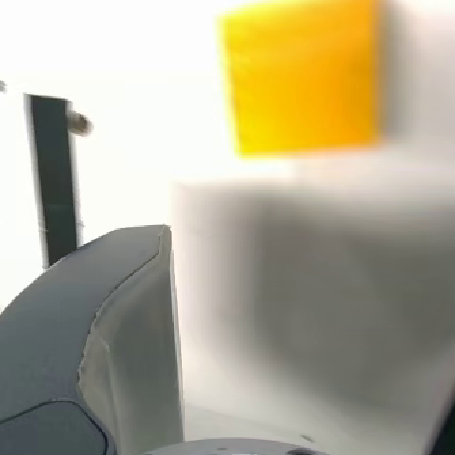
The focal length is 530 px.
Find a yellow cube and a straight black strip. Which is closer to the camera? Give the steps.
Yellow cube: pixel (299, 52), depth ≈ 14.2 cm
Straight black strip: pixel (49, 126), depth ≈ 21.7 cm
Compare the depths: 14.2 < 21.7
Answer: yellow cube
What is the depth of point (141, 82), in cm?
19.6
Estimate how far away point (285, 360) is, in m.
0.242
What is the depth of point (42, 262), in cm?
25.6
